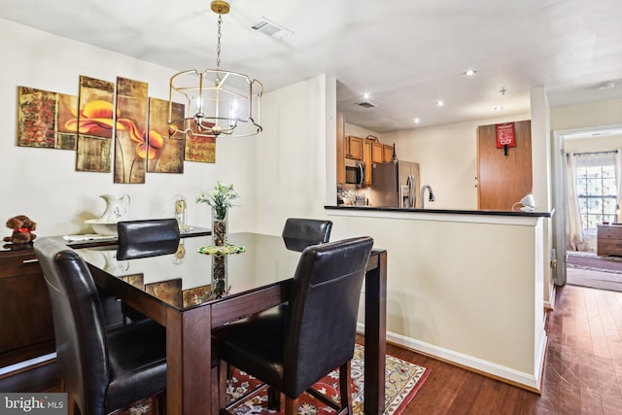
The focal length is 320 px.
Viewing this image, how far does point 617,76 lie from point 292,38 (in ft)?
11.0

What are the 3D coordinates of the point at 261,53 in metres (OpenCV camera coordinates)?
(-0.44, -1.37, 2.85)

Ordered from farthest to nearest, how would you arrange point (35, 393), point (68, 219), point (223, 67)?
point (223, 67) > point (68, 219) > point (35, 393)

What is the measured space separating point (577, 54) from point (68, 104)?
431 cm

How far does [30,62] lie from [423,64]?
328cm

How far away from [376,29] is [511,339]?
7.94 feet

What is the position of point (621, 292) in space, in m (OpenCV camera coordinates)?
(4.00, 1.09, 4.13)

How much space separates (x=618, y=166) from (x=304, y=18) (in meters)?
7.58

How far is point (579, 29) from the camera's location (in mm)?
2367

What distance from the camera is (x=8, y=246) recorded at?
208 centimetres

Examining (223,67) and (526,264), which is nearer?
(526,264)

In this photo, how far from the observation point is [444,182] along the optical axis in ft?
18.9

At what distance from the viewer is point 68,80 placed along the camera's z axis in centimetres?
259

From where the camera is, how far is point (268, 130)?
3941 millimetres

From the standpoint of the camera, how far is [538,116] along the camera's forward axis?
11.6ft

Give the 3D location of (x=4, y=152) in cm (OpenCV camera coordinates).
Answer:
(-221, -40, 231)

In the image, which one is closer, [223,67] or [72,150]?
[72,150]

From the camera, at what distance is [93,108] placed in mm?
2721

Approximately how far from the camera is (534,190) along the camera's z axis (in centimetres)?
351

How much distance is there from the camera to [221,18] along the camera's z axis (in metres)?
2.27

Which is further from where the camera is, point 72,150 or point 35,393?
point 72,150

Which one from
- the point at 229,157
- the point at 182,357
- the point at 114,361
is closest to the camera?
the point at 182,357

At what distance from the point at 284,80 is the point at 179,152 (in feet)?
4.47
